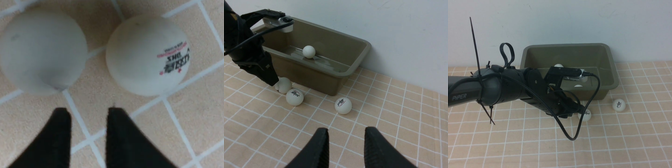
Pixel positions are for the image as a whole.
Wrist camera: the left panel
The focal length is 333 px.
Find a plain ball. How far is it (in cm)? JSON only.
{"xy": [42, 52], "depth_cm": 13.5}
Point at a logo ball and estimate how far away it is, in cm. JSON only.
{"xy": [146, 55], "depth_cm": 14.5}
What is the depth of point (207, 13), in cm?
19.9
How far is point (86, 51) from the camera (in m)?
0.15
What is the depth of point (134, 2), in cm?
18.8
